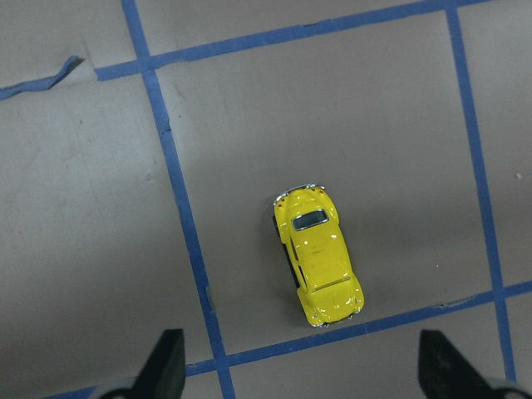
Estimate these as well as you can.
How far should the jaws open to grab the car at pixel (305, 215), in m? Roughly is fine. Just the number.
Answer:
0.04
Need to know how long the car at pixel (305, 215) is before moving on. [m] Roughly is fine. Just the number.
Answer:
0.10
